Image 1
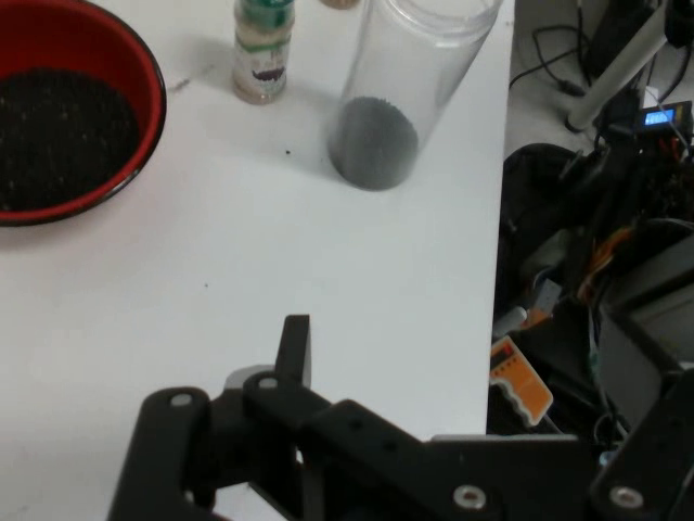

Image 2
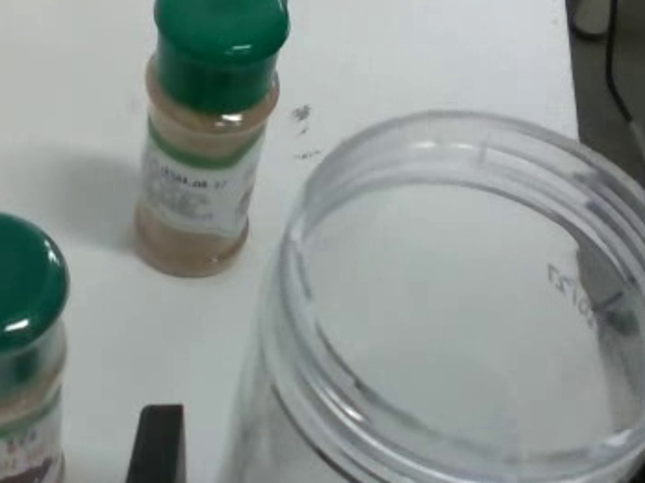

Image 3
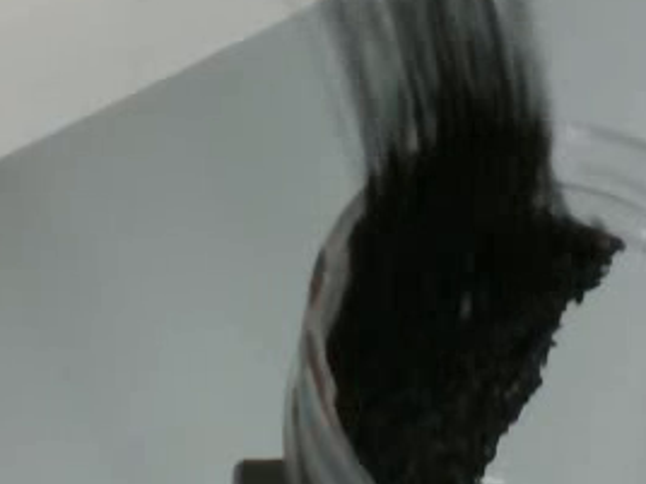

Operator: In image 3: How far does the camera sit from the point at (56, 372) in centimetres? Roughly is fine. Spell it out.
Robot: One hundred fifteen centimetres
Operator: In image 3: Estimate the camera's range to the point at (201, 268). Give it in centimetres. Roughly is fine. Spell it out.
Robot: One hundred fourteen centimetres
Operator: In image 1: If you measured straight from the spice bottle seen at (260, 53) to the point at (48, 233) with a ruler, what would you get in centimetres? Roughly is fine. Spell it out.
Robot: Eighteen centimetres
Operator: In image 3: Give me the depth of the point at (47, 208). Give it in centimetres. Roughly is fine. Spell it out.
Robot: One hundred sixteen centimetres
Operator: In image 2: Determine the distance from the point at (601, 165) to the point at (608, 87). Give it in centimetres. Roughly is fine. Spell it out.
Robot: One hundred eleven centimetres
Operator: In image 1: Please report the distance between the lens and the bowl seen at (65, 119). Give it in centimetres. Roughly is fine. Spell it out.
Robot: Forty centimetres
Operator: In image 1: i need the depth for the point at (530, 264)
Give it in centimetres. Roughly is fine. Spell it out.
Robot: Eighty-eight centimetres
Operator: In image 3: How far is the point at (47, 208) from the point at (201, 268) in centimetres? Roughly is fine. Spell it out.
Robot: Fourteen centimetres
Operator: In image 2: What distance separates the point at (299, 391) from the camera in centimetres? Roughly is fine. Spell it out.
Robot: Sixteen centimetres
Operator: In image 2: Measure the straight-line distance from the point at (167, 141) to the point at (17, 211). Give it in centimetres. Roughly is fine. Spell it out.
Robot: Eight centimetres
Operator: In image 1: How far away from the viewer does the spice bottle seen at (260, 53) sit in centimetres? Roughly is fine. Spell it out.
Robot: Forty-two centimetres
